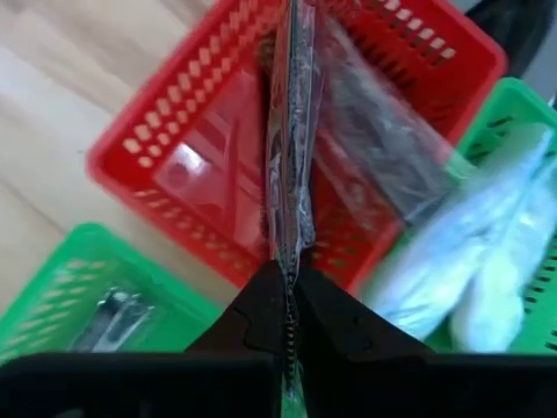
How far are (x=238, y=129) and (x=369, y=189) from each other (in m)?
0.080

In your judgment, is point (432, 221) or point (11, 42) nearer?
point (432, 221)

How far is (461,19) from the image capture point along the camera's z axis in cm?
17.4

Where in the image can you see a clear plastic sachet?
(290, 151)

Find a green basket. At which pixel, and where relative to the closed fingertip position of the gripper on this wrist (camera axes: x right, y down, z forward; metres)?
(541, 314), offset (0.136, 0.037, 0.099)

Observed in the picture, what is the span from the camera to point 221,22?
0.150 meters

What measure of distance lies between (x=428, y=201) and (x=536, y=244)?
0.161 ft

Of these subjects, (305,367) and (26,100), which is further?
(26,100)

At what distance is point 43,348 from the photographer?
15.9 cm

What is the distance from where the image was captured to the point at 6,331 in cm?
12.2

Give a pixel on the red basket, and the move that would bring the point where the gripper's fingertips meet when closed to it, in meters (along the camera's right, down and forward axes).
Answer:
(199, 110), offset (-0.043, -0.069, 0.081)

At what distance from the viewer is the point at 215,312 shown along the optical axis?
0.139 metres

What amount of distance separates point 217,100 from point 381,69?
91mm

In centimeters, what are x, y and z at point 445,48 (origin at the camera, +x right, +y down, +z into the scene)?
(7.9, -7.6, 18.4)

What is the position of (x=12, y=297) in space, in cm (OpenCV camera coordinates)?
(-12.8, 4.3, 17.1)

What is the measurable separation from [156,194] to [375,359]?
14.0 centimetres

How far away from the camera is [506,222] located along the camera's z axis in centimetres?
14.6

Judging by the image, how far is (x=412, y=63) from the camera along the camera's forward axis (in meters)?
0.199

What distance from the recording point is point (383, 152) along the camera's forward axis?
158 mm
